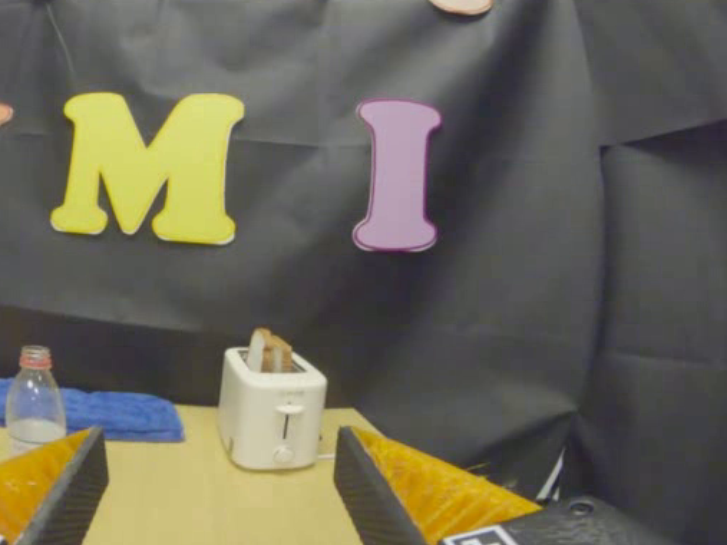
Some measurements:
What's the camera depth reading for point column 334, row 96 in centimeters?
81.0 cm
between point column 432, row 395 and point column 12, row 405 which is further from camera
point column 432, row 395
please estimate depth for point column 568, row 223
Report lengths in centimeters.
80.6 cm
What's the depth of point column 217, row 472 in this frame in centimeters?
57.6 cm
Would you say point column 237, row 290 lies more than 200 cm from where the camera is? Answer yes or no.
no
